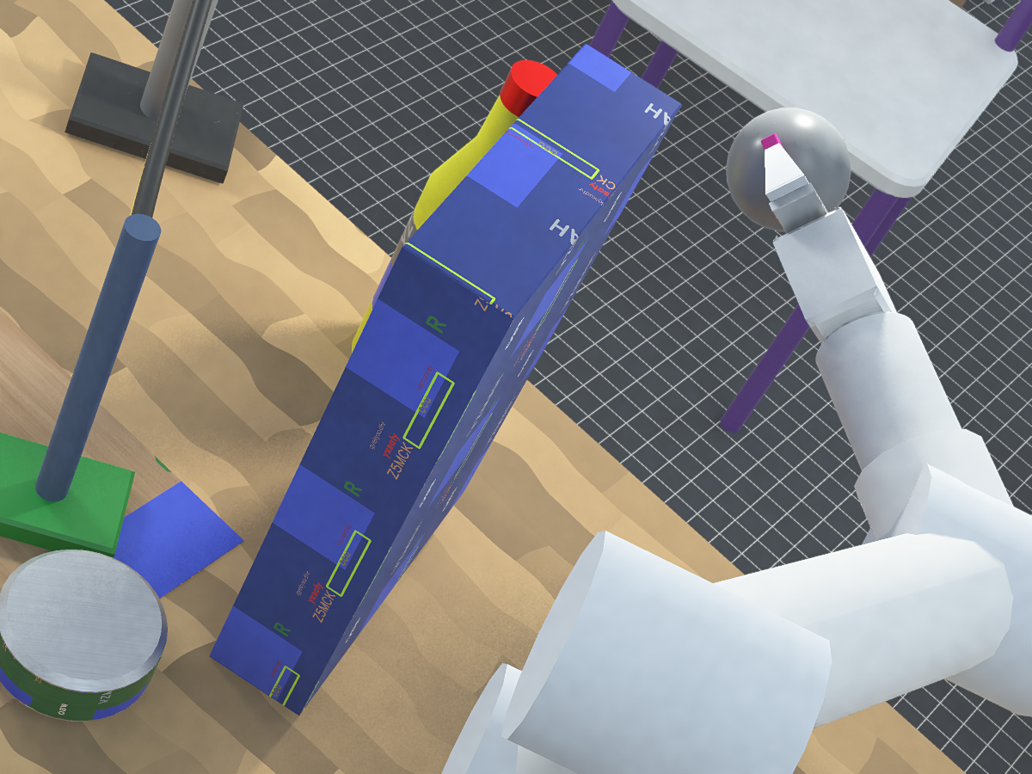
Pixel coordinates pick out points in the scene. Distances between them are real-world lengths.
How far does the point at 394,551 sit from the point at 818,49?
5.375 feet

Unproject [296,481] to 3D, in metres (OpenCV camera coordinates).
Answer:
(-0.104, 0.044, 1.006)

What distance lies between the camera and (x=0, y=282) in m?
1.23

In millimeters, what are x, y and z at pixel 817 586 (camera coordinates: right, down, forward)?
(122, 80, 862)

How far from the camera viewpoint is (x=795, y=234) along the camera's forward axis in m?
1.09

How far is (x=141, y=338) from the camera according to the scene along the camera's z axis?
123.8cm

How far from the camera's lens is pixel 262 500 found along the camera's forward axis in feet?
3.91

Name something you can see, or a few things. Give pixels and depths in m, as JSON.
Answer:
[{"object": "box", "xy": [440, 371], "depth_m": 0.929}, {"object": "can", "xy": [78, 635], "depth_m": 1.045}]

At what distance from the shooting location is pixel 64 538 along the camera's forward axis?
3.630 ft

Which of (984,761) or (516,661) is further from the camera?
(984,761)

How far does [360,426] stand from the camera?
0.97 meters

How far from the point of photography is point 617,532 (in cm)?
127.6

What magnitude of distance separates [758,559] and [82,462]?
157.1cm

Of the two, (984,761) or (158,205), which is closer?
(158,205)

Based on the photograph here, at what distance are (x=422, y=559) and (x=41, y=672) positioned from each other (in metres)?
0.26

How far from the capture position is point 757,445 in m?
2.75

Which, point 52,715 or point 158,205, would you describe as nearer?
point 52,715

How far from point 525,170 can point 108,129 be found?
1.463 feet
